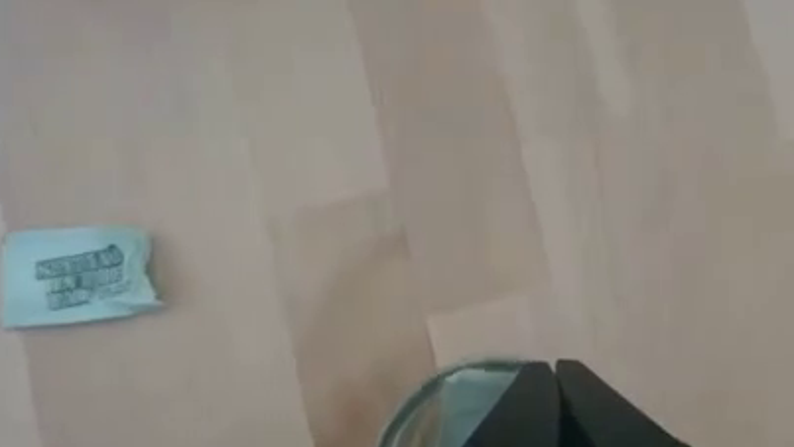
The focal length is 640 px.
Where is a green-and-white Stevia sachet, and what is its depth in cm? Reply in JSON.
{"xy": [75, 270], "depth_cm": 22.6}
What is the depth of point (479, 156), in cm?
23.1
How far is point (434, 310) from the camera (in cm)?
22.5
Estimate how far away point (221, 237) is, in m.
0.23
